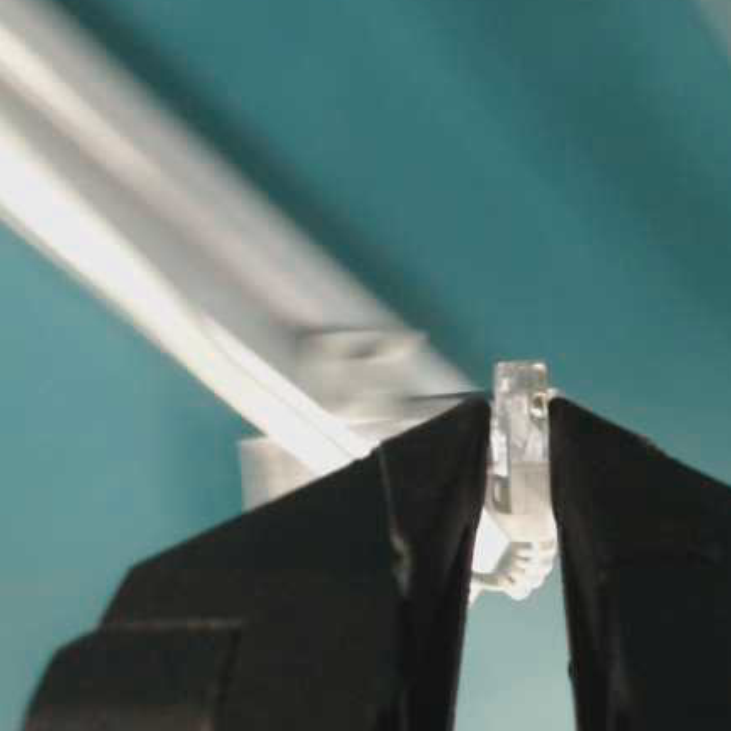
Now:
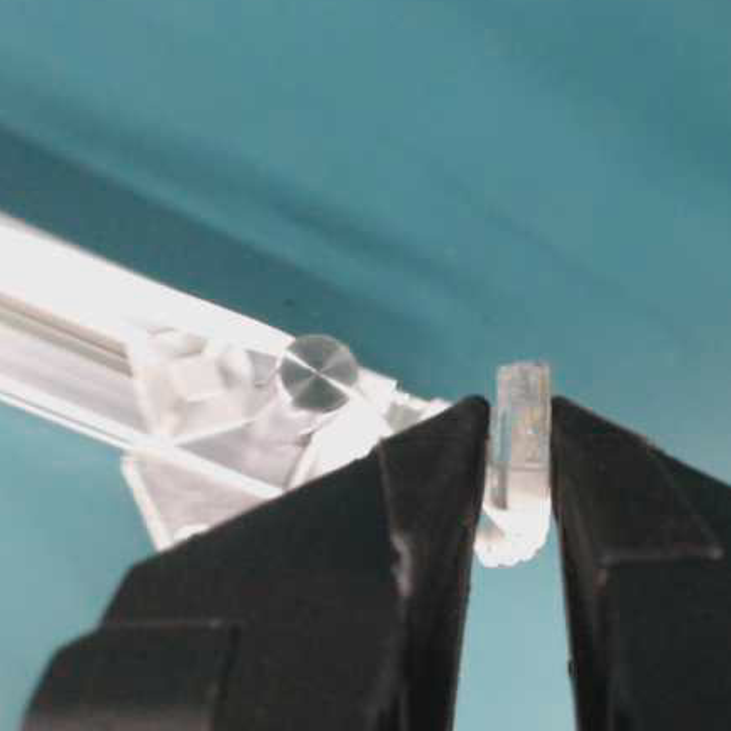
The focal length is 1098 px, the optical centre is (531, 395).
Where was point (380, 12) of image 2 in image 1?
[519, 113]
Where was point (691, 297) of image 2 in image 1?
[680, 409]
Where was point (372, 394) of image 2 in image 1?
hidden
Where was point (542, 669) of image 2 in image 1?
[507, 675]
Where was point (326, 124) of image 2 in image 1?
[458, 189]
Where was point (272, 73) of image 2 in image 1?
[428, 134]
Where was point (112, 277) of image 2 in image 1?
[311, 276]
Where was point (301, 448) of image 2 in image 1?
hidden
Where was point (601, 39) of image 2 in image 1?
[668, 189]
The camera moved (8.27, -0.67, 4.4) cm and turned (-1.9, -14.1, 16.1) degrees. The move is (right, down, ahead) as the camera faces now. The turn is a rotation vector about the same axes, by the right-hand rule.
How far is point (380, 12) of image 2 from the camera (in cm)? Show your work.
Same point in image 1: (519, 113)
Lens distortion: small
Without the rotation = (519, 113) rotated by (1.9, 14.1, -16.1) degrees = (705, 45)
Disparity in x = 705 - 380 = 325 px
Pixels from centre = 705 - 531 = 174 px
Depth = (focal length · move right - pixels from centre · move ahead) / disparity = (1098 · 8.27 - 174 · 4.4) / 325 = (9080.46 - 765.6) / 325 = 8314.86 / 325 = 25.6 cm
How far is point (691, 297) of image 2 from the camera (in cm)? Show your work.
Same point in image 1: (680, 409)
Lens distortion: small
Without the rotation = (680, 409) rotated by (1.9, 14.1, -16.1) degrees = (960, 288)
Disparity in x = 960 - 691 = 269 px
Pixels from centre = 960 - 531 = 429 px
Depth = (focal length · move right - pixels from centre · move ahead) / disparity = (1098 · 8.27 - 429 · 4.4) / 269 = (9080.46 - 1887.6) / 269 = 7192.86 / 269 = 26.7 cm
